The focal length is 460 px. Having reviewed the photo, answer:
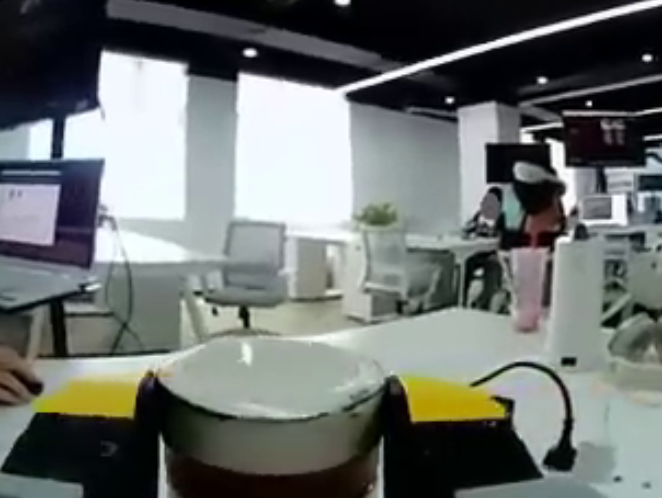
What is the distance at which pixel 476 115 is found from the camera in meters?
5.20

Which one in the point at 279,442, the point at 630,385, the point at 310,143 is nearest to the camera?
the point at 279,442

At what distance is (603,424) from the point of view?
0.47 meters

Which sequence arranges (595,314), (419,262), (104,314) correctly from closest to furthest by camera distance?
(595,314), (104,314), (419,262)

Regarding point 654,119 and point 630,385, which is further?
point 654,119

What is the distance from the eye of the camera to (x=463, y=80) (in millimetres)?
5288

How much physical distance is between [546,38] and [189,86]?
380.4 centimetres

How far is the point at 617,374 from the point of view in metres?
0.61

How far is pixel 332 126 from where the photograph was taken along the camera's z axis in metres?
5.44

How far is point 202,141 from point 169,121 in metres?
0.41

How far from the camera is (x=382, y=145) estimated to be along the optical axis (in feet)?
18.02

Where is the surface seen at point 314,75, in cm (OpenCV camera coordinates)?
(-16.4, -201.5, 514.5)

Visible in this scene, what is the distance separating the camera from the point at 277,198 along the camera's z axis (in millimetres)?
5085

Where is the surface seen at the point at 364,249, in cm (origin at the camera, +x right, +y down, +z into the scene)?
(26.5, 0.2, 360.4)

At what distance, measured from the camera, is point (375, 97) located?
541.0 centimetres

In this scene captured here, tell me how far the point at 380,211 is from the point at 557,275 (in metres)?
3.41

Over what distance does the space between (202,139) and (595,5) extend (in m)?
4.10

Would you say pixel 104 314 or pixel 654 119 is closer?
pixel 104 314

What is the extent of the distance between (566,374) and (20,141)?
4.47m

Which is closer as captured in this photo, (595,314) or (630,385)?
(630,385)

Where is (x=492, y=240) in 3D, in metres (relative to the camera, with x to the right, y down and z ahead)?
(1.358, -0.038, 3.746)

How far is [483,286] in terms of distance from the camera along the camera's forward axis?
3.89 meters

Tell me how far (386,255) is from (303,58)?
107.95 inches
